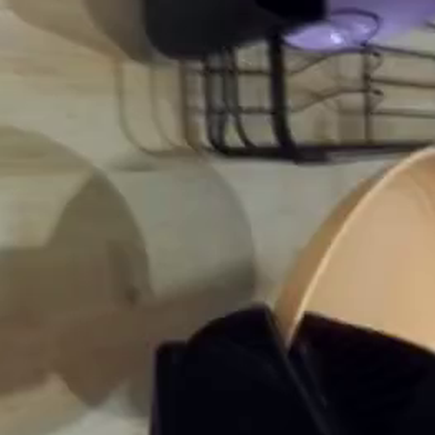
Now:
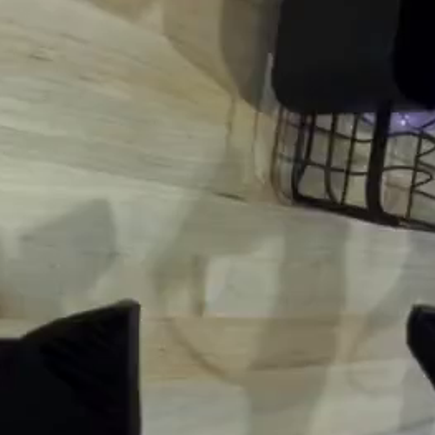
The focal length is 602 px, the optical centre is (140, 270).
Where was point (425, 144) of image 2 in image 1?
[372, 58]
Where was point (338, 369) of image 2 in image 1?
hidden
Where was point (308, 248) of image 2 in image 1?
[253, 205]
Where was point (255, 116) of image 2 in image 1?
[150, 74]
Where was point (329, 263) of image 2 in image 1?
[285, 215]
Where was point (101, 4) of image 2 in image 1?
out of view
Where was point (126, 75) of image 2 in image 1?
out of view
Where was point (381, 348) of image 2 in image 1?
hidden
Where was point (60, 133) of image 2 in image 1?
out of view
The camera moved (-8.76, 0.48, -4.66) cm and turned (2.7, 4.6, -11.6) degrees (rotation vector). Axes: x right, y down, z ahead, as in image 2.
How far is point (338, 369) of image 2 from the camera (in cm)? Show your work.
In image 1: hidden, so can't triangulate
Depth by eye: about 57.2 cm
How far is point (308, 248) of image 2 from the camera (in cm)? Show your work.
In image 1: (253, 205)
Lens distortion: small
Corrected for the turn = (253, 205) rotated by (-2.7, -4.6, 11.6) degrees = (211, 253)
Disparity in x = 211 - 308 = -97 px
Pixels from centre = 211 - 140 = 71 px
Depth = (focal length * move right - pixels from centre * move ahead) / disparity = (602 * (-8.76) - 71 * (-4.66)) / (-97) = (-5273.52 - (-330.86)) / (-97) = -4942.66 / (-97) = 51.0 cm
